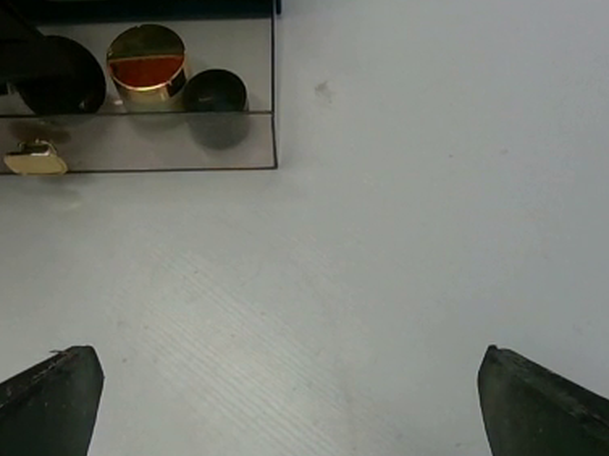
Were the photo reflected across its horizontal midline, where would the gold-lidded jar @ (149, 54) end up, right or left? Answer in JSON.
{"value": "left"}
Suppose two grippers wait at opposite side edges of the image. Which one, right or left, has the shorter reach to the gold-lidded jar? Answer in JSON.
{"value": "left"}
